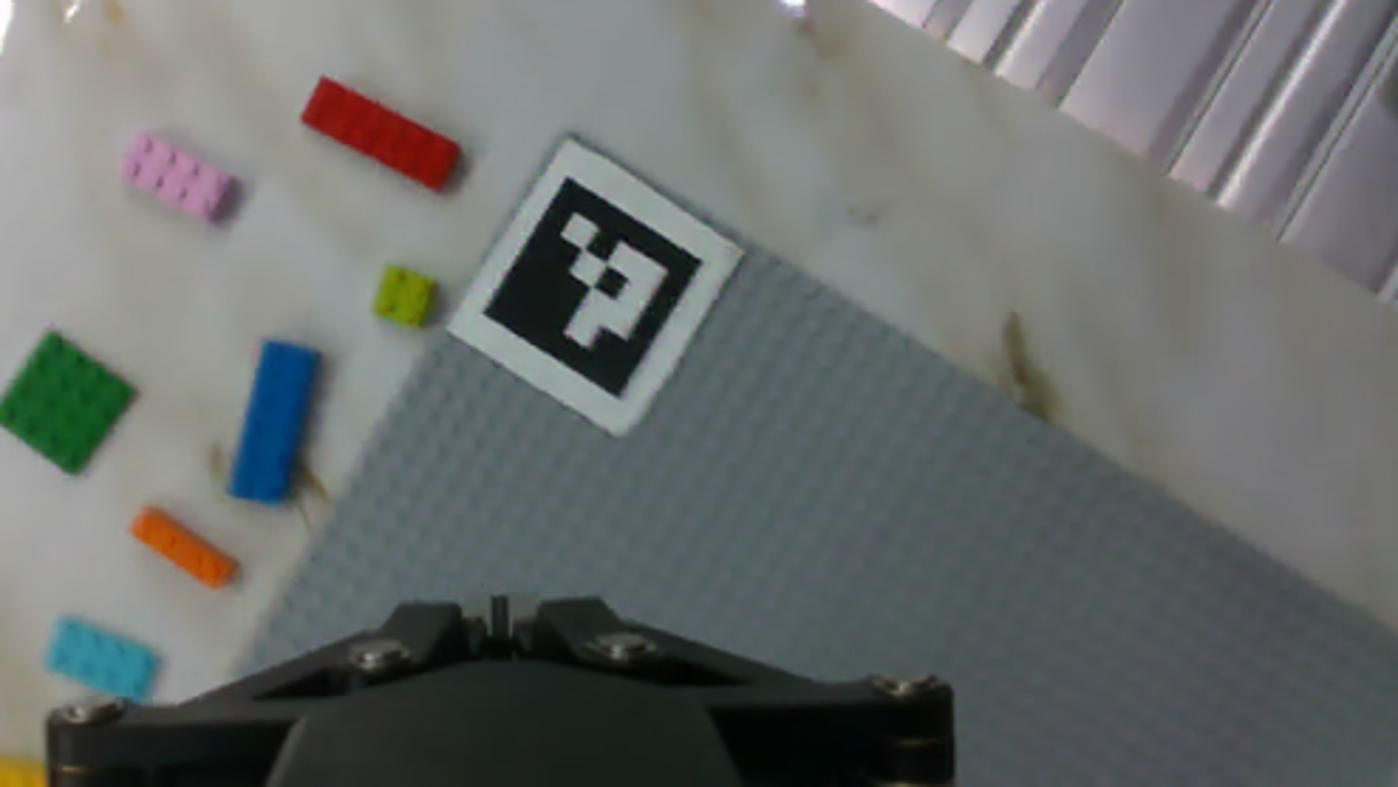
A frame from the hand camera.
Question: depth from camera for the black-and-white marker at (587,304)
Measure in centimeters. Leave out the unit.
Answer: 39.7

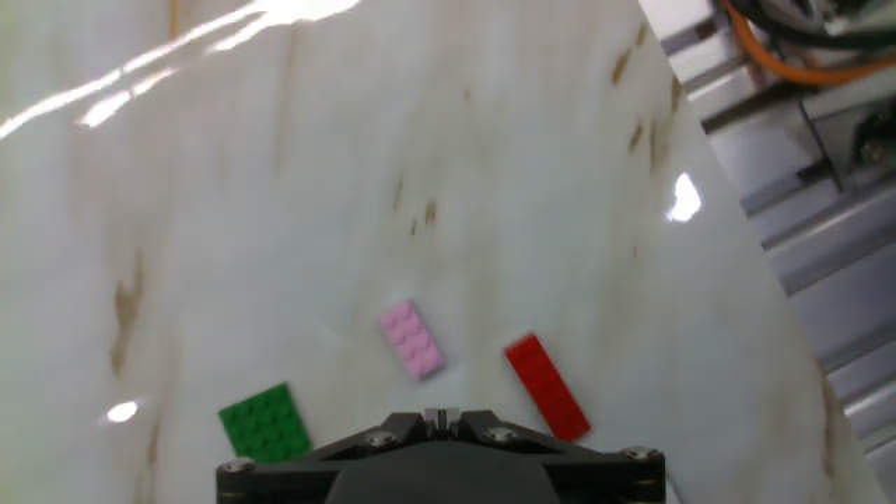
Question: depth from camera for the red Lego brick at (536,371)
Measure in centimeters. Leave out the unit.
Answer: 28.2

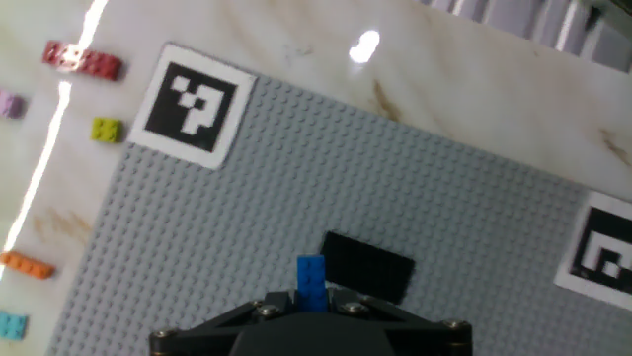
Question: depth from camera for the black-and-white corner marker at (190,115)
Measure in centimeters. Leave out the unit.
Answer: 30.8

